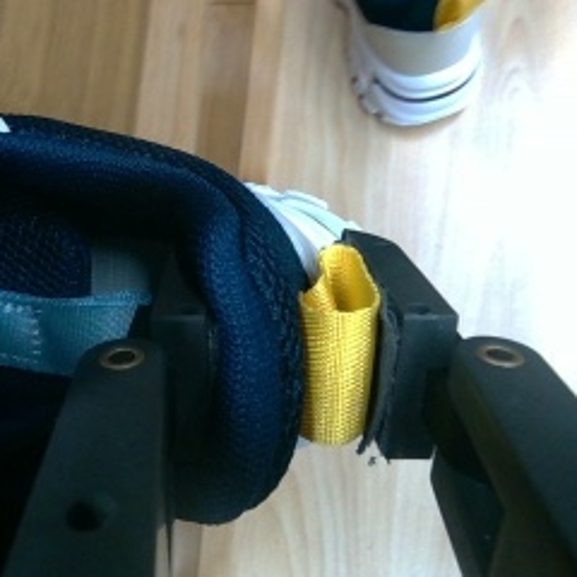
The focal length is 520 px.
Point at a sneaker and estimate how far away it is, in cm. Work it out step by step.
Position in the image: (412, 66)
Endpoints: (349, 62), (479, 62)
Size in the image = 479 − 349 = 130 px
Real size ≈ 8.2 cm
Distance = focal length × real size / size in the image = 520 × 8.2 / 130 = 32.8 cm
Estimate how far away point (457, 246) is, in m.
0.346
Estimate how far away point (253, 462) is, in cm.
8.4
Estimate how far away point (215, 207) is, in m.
0.092
